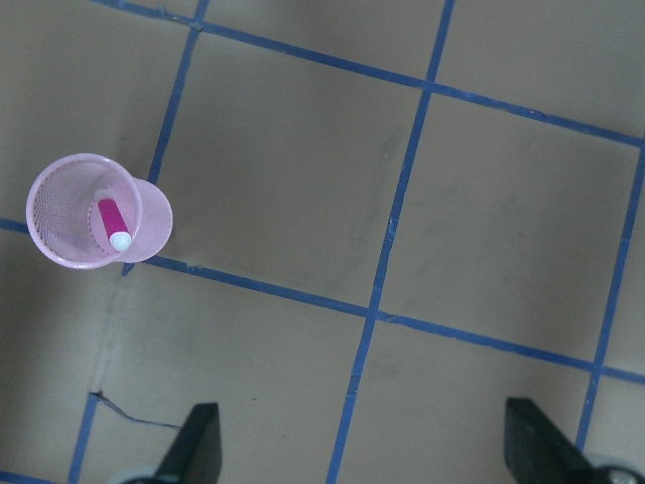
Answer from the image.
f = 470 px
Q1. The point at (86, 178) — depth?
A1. Looks like 41.2 centimeters.

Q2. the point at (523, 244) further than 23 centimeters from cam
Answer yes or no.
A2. Yes.

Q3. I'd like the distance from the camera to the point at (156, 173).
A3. About 46.8 centimeters from the camera.

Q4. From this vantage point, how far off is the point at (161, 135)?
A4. The depth is 46.9 centimeters.

